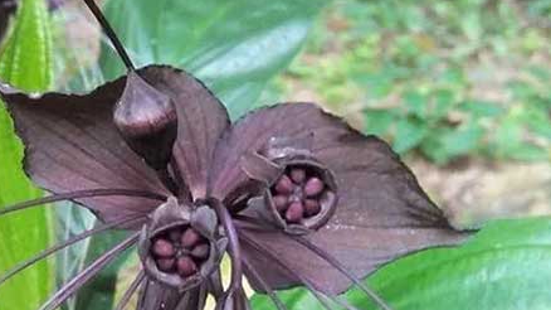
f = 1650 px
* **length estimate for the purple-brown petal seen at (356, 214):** 7 centimeters
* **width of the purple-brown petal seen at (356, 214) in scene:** 4 centimeters
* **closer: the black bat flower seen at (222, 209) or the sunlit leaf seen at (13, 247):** the black bat flower
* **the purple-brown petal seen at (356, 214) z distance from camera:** 42 centimeters
